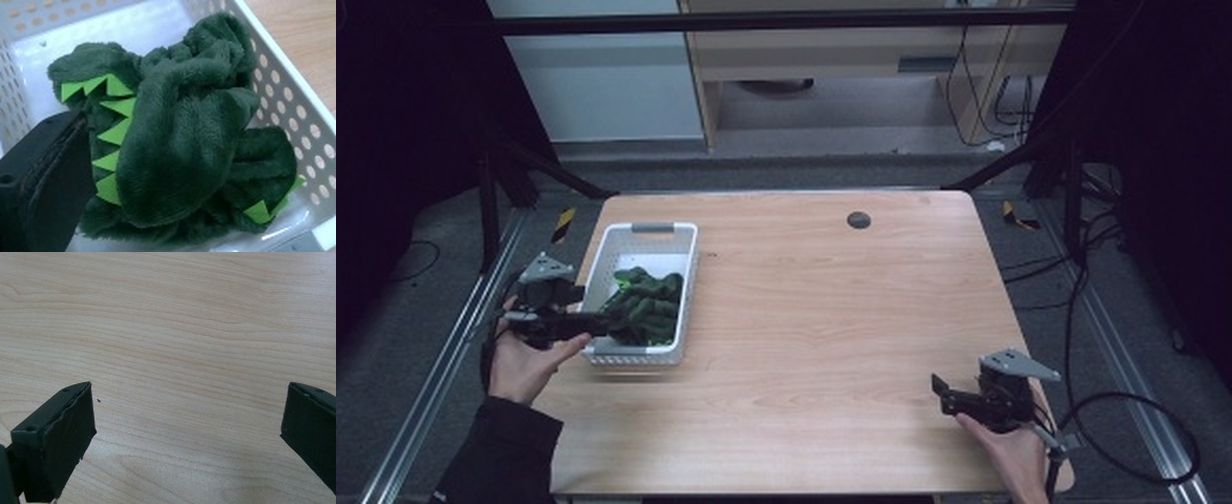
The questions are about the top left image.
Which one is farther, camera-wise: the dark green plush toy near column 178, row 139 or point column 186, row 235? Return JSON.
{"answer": "point column 186, row 235"}

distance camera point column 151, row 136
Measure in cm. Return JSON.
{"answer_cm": 16.4}

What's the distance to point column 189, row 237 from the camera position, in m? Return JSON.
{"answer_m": 0.221}

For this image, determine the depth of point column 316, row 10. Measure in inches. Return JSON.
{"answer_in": 13.3}

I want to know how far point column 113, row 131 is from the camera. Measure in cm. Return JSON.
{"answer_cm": 20.0}

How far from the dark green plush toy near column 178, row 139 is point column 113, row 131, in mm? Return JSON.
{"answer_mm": 46}

